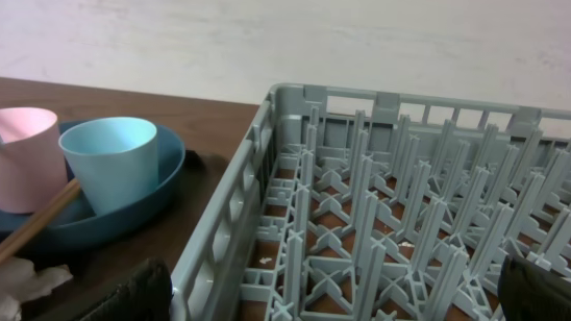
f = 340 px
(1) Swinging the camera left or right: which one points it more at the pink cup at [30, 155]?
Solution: left
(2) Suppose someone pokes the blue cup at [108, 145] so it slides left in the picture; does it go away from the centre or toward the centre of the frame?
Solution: away from the centre
